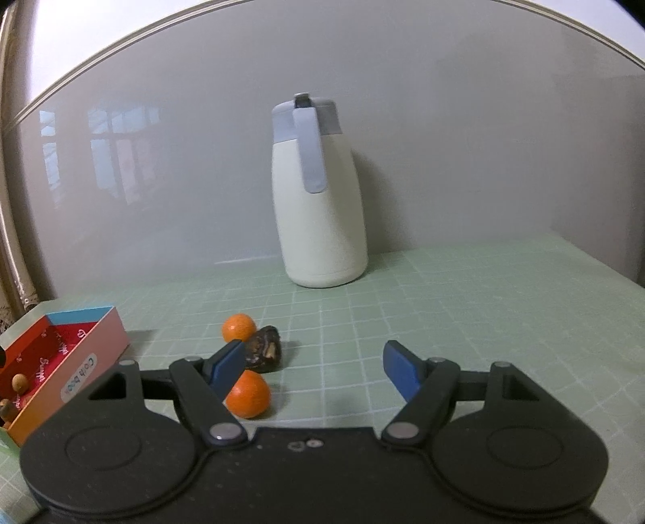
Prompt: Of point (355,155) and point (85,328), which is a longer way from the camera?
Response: point (355,155)

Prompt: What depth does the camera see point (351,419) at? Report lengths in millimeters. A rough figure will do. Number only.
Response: 208

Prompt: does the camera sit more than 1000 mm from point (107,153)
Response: nope

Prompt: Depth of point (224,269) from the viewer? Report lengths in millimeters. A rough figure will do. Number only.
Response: 561

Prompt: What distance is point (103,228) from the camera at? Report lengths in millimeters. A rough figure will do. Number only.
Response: 538

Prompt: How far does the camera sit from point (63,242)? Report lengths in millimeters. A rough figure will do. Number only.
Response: 552

